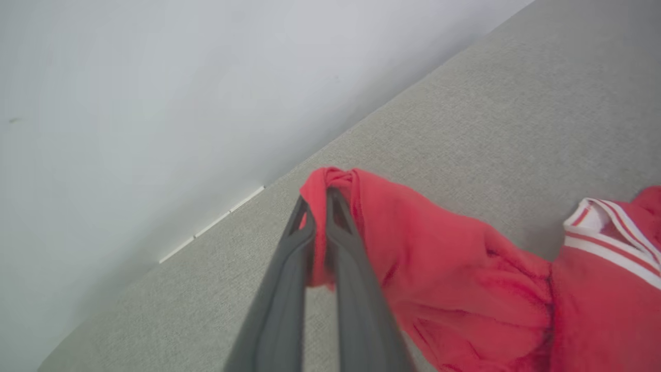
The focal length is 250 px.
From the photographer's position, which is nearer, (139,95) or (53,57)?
(53,57)

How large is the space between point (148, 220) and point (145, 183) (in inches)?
3.55

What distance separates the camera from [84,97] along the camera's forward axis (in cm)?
27.7

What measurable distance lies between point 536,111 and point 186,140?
1.553 feet

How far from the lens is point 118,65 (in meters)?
0.274

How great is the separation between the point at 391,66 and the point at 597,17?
0.331 m

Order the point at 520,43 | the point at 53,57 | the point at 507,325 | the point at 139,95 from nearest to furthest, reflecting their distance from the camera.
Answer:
the point at 507,325 → the point at 53,57 → the point at 139,95 → the point at 520,43

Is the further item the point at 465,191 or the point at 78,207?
the point at 78,207

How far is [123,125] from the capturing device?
0.320 meters

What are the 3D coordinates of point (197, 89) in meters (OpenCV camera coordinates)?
(-0.180, -0.120, 0.336)

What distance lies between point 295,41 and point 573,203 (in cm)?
37.9

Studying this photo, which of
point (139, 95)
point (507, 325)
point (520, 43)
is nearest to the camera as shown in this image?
point (507, 325)

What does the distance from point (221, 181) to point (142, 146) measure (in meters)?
0.146

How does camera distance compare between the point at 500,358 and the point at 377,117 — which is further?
the point at 377,117

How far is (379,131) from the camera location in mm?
325

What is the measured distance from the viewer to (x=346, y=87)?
0.470 m

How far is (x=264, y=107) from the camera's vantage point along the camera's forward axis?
411 mm

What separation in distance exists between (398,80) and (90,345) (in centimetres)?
63.0

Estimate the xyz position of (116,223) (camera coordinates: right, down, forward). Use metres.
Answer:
(-0.364, 0.079, 0.416)

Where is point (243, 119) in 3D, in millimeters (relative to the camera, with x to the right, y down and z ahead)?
(-140, -95, 406)

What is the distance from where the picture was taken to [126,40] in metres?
0.261

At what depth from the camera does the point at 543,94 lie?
11.85 inches

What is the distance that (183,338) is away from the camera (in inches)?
9.39
